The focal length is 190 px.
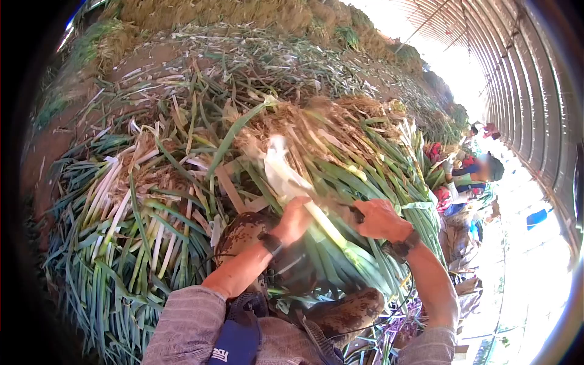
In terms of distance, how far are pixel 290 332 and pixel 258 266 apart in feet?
0.564

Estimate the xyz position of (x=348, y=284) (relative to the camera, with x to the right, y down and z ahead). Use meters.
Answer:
(0.151, 0.343, 0.570)

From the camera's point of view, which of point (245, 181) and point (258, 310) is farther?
point (245, 181)

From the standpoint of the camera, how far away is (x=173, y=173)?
68.4 cm

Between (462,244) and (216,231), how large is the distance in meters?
2.563

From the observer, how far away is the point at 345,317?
1.472 feet

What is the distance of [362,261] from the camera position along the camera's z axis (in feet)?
1.727

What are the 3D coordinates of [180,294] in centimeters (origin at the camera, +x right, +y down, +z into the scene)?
(-23.5, 20.6, 25.0)

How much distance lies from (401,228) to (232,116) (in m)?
0.697

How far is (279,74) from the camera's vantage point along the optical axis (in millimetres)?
1446

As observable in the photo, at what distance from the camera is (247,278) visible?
0.369 metres

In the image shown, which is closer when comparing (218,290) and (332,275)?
(218,290)

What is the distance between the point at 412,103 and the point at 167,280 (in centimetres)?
470.2

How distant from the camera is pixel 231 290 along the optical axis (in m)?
0.330

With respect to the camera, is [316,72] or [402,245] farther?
[316,72]

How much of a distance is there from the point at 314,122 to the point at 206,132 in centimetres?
62.9

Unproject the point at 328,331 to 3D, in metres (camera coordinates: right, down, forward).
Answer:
(0.071, 0.451, 0.443)

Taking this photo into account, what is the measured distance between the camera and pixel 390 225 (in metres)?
0.355

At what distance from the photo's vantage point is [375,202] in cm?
40.5

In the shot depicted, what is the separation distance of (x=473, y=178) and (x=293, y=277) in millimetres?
1616

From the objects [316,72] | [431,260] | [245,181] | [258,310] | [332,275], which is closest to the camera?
[431,260]

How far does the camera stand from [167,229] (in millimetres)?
588

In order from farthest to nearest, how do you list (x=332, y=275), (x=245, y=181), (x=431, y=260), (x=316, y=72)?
1. (x=316, y=72)
2. (x=245, y=181)
3. (x=332, y=275)
4. (x=431, y=260)
